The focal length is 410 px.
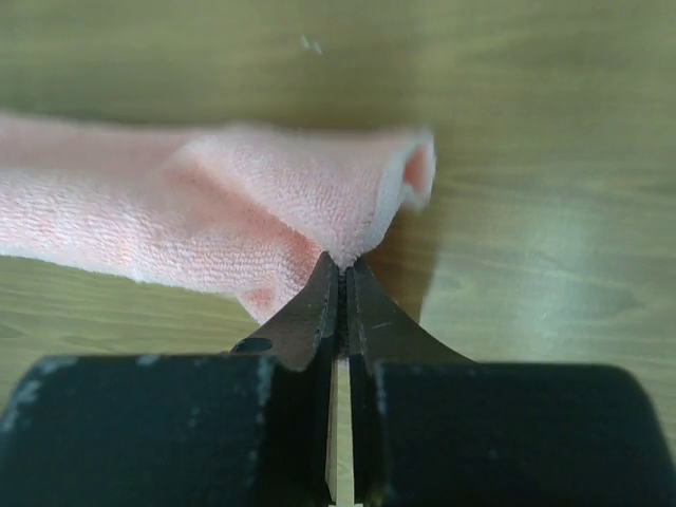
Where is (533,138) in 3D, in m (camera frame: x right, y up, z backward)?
(0.117, 0.061, -0.261)

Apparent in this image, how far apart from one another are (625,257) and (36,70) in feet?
1.63

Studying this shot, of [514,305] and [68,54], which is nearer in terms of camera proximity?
[514,305]

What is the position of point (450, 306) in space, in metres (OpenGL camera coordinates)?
(0.072, -0.052, -0.291)

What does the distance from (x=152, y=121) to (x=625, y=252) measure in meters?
0.36

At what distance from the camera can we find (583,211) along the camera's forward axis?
0.26m

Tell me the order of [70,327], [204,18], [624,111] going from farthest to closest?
[70,327]
[204,18]
[624,111]

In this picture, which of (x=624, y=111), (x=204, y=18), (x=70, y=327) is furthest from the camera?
(x=70, y=327)

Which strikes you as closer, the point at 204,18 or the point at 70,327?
the point at 204,18

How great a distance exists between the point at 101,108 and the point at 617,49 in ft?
1.27

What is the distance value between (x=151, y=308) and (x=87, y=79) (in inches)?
8.25

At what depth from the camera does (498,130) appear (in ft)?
0.87

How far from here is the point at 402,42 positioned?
0.27 m

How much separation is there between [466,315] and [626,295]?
102 millimetres

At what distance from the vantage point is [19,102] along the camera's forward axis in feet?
1.22

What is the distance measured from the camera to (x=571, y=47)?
0.25 m

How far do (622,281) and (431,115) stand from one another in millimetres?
166

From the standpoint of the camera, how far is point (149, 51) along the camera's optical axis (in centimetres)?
32.6

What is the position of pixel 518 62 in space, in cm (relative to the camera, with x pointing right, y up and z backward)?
(10.5, 10.7, -25.8)

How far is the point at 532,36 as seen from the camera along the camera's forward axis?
25.4 centimetres

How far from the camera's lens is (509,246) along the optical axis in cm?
27.5

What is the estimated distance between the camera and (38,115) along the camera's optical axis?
36.6cm
